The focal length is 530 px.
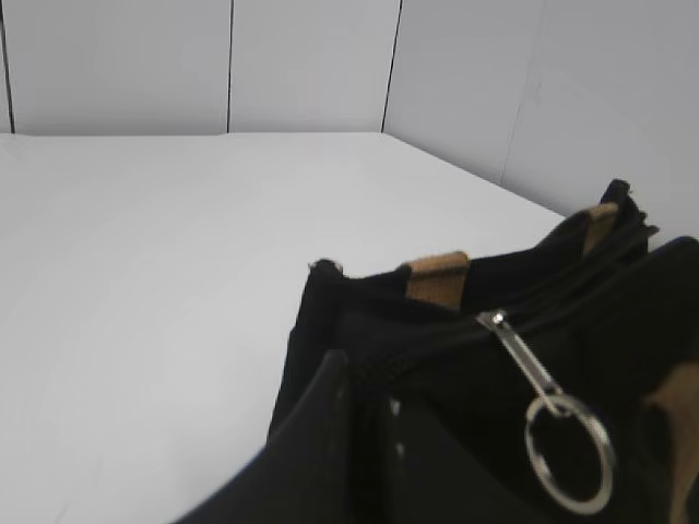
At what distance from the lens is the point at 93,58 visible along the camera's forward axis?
0.687 m

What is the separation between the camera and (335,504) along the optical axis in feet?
0.212

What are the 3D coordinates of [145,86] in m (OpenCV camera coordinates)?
(-0.281, -0.218, 0.734)

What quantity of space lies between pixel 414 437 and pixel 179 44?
756 millimetres

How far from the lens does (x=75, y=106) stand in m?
0.702

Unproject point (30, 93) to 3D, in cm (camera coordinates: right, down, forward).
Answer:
(-40.0, -19.1, 67.1)

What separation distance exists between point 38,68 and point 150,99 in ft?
0.440

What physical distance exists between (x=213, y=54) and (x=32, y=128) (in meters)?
0.254

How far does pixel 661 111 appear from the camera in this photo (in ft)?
1.982

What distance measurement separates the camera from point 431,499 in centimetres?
6.6

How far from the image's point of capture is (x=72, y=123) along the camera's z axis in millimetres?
709

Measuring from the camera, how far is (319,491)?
0.067 metres

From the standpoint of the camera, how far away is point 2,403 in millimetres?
280

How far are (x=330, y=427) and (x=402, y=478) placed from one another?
1.6cm

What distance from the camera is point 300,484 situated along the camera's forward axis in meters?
0.069

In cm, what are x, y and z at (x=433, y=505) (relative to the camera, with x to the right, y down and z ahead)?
(1.0, 3.1, 6.5)
